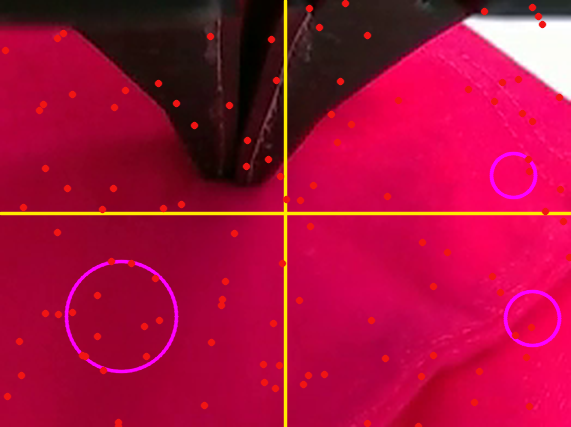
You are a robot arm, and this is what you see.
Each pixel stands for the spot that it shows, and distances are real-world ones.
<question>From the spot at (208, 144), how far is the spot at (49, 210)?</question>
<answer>0.026 metres</answer>
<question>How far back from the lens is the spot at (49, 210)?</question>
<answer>0.125 metres</answer>
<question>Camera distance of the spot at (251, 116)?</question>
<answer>0.112 metres</answer>
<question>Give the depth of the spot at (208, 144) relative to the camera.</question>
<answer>0.122 metres</answer>
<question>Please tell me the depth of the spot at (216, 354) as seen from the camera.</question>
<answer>0.115 metres</answer>
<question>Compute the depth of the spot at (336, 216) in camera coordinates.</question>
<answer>0.135 metres</answer>
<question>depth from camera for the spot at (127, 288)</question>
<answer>0.119 metres</answer>
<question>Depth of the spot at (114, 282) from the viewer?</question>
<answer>0.119 metres</answer>
